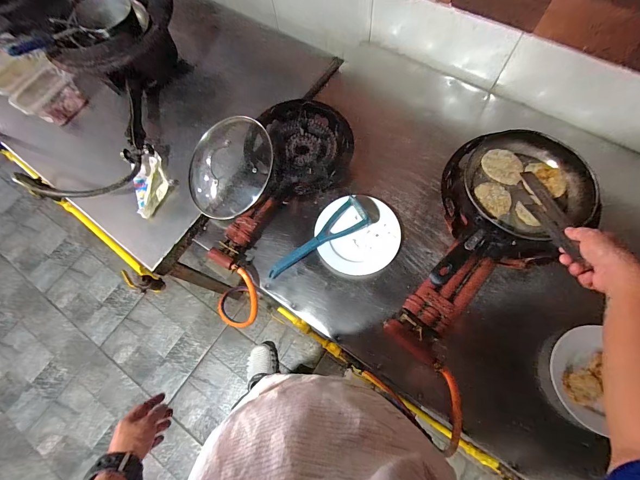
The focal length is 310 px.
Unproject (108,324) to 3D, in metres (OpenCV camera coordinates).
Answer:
(-0.919, 0.367, 1.339)

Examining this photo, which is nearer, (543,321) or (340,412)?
(340,412)

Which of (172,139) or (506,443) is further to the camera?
(172,139)

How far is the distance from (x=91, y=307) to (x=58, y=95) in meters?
0.89

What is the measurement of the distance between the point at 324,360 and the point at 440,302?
705 mm

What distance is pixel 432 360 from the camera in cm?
59.4

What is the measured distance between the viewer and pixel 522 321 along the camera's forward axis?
0.66 meters

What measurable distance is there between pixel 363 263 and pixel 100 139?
973mm

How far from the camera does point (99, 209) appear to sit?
85.2 cm

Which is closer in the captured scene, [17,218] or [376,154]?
[376,154]

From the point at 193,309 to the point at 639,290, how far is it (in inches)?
53.53

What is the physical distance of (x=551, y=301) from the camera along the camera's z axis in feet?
2.10

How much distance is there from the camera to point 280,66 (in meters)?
0.95

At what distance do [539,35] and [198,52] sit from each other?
98.0 centimetres

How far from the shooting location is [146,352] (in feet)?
4.21

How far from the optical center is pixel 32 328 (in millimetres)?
1354

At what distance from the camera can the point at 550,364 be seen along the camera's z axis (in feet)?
2.03

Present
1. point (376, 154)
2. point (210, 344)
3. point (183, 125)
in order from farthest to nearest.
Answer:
1. point (210, 344)
2. point (183, 125)
3. point (376, 154)

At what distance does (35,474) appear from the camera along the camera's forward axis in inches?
48.04

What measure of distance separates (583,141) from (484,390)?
68.3 cm

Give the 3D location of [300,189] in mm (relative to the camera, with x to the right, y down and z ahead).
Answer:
(-48, -121, 745)

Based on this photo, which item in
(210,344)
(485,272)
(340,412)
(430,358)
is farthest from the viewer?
(210,344)

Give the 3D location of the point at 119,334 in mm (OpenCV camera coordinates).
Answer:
(-859, 406, 1319)
